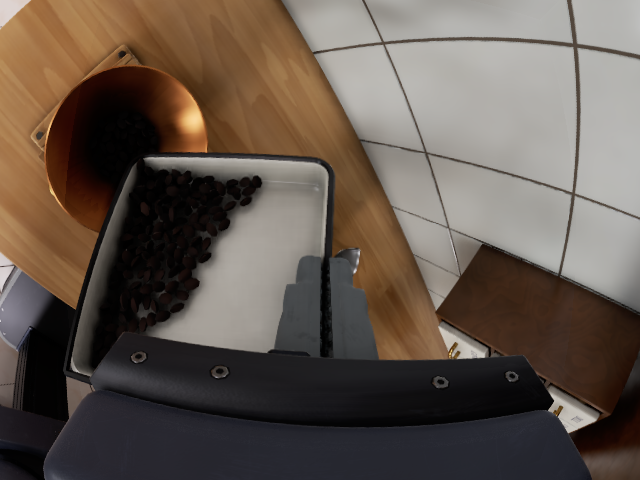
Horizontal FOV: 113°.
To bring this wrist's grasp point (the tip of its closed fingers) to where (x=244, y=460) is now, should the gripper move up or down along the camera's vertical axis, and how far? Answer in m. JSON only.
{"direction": "down", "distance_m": 0.020}

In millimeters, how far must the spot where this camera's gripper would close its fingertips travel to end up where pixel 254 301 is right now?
41

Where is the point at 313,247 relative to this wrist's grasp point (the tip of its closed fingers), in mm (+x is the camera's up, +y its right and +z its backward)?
(13, -5, -23)

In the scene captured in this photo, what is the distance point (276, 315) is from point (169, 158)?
118mm

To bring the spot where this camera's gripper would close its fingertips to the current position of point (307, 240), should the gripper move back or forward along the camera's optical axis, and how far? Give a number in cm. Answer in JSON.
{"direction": "forward", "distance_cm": 2.6}

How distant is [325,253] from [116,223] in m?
0.126

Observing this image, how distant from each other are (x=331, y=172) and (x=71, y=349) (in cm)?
17.4

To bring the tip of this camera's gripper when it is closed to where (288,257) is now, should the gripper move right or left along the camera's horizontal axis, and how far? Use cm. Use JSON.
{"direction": "left", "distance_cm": 1.9}

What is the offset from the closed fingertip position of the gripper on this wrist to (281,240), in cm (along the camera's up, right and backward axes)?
(1.7, -2.4, -2.5)

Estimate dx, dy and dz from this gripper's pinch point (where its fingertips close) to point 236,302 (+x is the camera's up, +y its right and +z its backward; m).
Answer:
(-0.016, -0.047, -0.006)

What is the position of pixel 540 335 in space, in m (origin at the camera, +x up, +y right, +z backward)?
(-0.152, 0.352, -0.422)

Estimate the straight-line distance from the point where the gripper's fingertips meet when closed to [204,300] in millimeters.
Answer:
67

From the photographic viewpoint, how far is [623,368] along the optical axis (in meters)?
0.311

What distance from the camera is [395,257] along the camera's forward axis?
832 mm

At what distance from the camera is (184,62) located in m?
0.378

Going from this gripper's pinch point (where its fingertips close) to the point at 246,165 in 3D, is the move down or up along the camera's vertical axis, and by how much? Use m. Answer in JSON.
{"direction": "up", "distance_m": 0.062}

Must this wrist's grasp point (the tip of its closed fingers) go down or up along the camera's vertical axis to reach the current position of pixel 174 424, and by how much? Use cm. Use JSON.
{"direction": "down", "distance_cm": 1.7}

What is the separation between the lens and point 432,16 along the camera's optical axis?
290 mm

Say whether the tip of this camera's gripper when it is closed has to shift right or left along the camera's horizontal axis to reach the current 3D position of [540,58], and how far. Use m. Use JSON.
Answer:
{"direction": "right", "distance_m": 0.218}

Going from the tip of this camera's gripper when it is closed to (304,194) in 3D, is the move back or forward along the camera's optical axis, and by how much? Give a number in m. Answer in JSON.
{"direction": "forward", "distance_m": 0.041}
